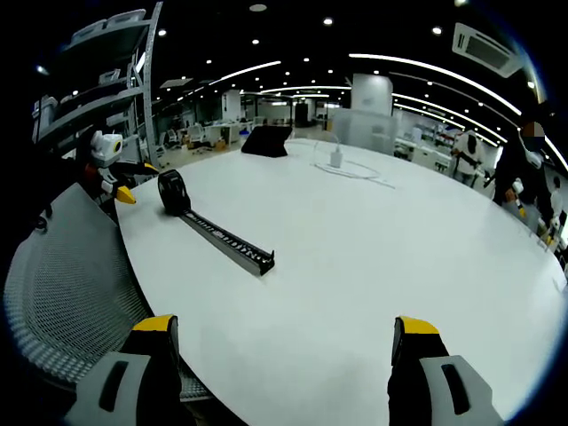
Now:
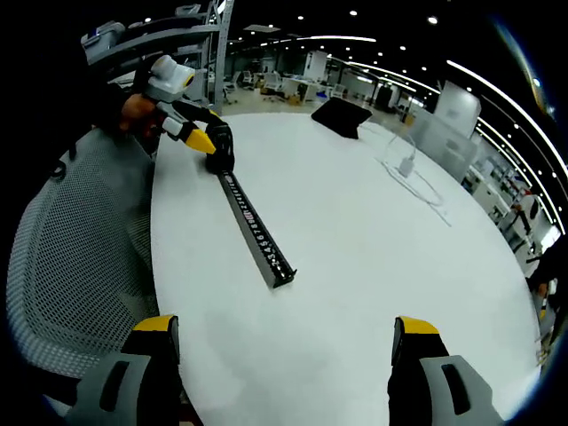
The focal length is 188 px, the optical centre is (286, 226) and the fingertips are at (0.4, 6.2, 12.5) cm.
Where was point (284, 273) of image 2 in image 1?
[265, 260]
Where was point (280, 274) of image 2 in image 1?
[261, 262]
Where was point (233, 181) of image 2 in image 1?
[195, 215]
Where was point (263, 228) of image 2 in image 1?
[234, 237]
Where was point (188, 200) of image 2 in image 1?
[159, 239]
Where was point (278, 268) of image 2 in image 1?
[258, 258]
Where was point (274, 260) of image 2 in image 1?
[252, 254]
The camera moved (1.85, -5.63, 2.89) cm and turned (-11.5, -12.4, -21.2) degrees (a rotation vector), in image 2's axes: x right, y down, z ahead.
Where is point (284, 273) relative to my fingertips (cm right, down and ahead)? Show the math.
In image 1: (265, 260)
Lens distortion: small
With the camera's turn undone = (265, 260) rotated by (11.5, 12.4, 21.2) degrees = (301, 220)
Disparity in y = 220 − 273 = -53 px
Pixels from centre = 220 − 226 = -6 px
Depth = (focal length × move down − pixels from centre × move ahead) ÷ disparity = (188 × (-5.63) − (-6) × 2.89) ÷ (-53) = (-1058.44 − (-17.34)) ÷ (-53) = -1041.1 ÷ (-53) = 19.6 cm
Right of the camera = (x − centre x) × depth ÷ focal length = (284 − 286) × 19.6 ÷ 188 = -0.2 cm
Down from the camera = (y − centre y) × depth ÷ focal length = (273 − 226) × 19.6 ÷ 188 = 4.9 cm
From the fingertips = (right, down, depth) − fingertips = (-0.2, 4.9, 19.6) − (0.4, 6.2, 12.5) = (-0.6, -1.3, 7.1) cm
Is that point where the fingertips would close? no
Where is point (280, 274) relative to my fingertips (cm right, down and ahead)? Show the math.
In image 1: (261, 262)
Lens distortion: small
With the camera's turn undone = (261, 262) rotated by (11.5, 12.4, 21.2) degrees = (297, 221)
Disparity in y = 221 − 274 = -53 px
Pixels from centre = 221 − 226 = -5 px
Depth = (focal length × move down − pixels from centre × move ahead) ÷ disparity = (188 × (-5.63) − (-5) × 2.89) ÷ (-53) = (-1058.44 − (-14.45)) ÷ (-53) = -1043.99 ÷ (-53) = 19.7 cm
Right of the camera ≈ -0.7 cm
Down from the camera ≈ 5.2 cm
From the fingertips = (right, down, depth) − fingertips = (-0.7, 5.2, 19.7) − (0.4, 6.2, 12.5) = (-1.1, -1.0, 7.2) cm
Is that point where the fingertips would close? no
